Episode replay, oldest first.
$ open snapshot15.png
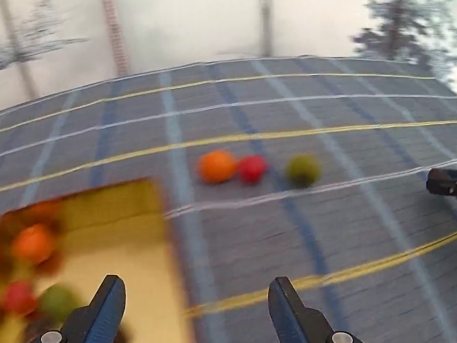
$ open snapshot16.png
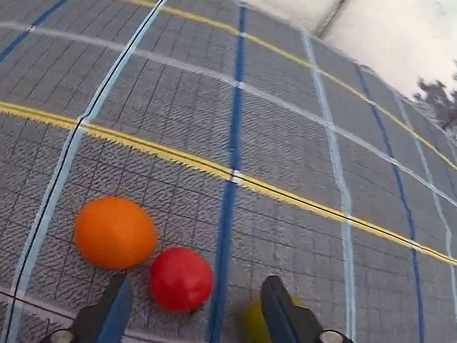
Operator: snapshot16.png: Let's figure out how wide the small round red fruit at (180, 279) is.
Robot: 3.0 cm
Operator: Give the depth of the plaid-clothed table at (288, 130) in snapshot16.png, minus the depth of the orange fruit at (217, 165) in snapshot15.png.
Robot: -7.0 cm
